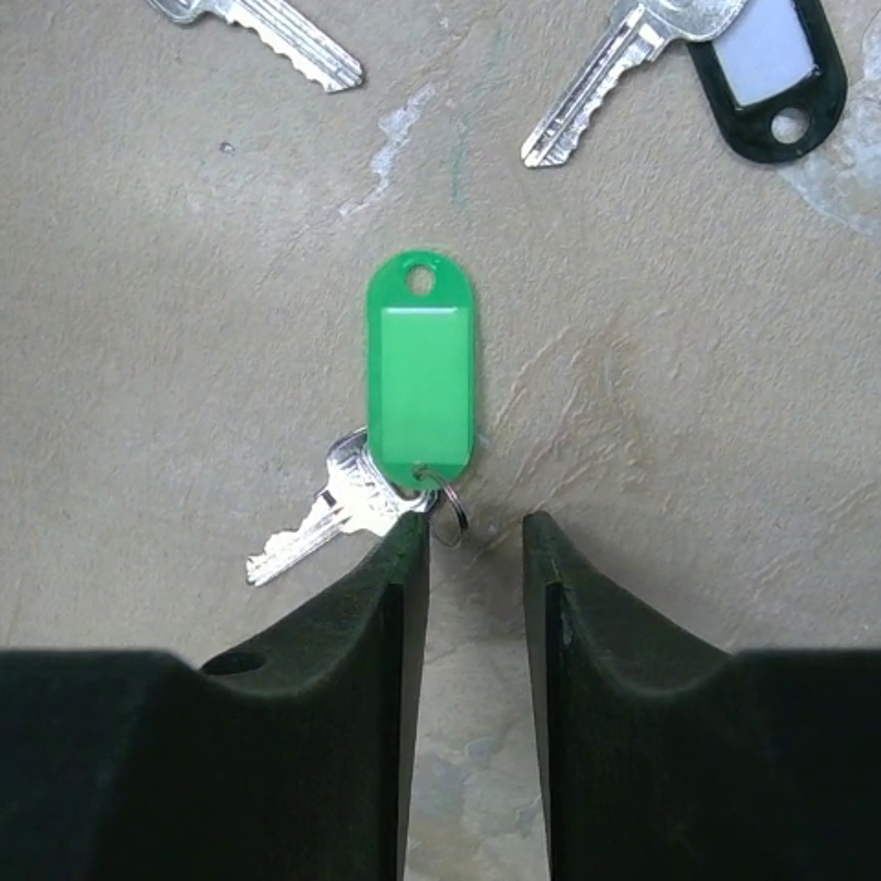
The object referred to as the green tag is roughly 5 centimeters long.
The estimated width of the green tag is 2 centimeters.
